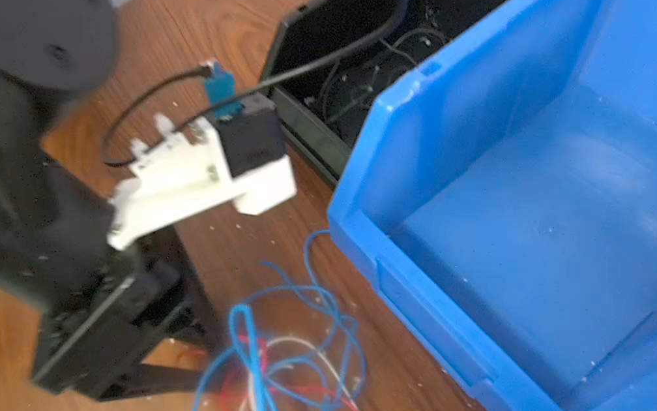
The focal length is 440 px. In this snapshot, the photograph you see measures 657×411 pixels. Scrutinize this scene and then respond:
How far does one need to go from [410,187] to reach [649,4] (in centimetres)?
17.3

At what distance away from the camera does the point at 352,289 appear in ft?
0.97

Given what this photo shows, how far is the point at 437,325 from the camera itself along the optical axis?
9.07 inches

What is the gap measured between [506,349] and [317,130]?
16.9cm

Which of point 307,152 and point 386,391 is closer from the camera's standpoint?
point 386,391

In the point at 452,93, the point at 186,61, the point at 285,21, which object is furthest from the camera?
the point at 186,61

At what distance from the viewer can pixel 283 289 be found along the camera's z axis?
0.977 feet

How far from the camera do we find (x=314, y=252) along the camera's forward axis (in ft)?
1.03

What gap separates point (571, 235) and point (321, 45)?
211 millimetres

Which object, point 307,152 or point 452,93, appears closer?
point 452,93

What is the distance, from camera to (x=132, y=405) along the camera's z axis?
0.26m

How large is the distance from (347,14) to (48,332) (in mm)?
297

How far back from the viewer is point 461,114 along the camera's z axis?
280 mm

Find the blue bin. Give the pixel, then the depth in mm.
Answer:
(582, 231), 313 mm

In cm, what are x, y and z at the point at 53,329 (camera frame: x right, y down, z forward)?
(-12.1, 5.1, 17.4)

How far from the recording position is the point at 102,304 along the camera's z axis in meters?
0.17

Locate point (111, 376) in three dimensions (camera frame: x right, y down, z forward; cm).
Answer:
(-9.8, 7.3, 18.2)

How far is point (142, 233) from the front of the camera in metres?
0.19
